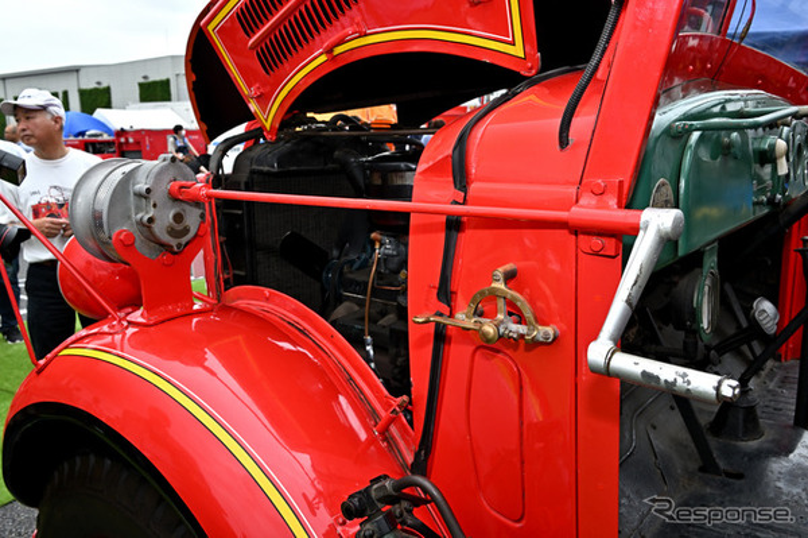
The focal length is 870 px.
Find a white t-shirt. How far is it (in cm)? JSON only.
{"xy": [50, 194], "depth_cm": 386.1}
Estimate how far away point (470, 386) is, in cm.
196.1
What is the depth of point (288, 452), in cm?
199.4
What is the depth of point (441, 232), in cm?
197.7
